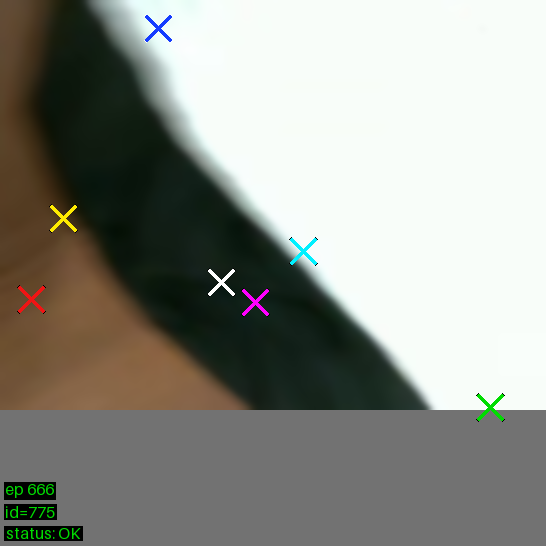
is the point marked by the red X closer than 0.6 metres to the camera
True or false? true
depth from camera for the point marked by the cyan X 0.266 metres
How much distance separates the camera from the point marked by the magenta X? 0.285 metres
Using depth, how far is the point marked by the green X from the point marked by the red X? 0.249 metres
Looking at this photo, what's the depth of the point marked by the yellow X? 0.306 metres
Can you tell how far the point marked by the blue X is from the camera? 0.286 metres
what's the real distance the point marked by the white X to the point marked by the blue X 0.134 metres
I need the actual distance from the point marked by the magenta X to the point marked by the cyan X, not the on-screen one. 0.041 metres
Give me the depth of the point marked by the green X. 0.289 metres
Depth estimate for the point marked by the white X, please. 0.285 metres
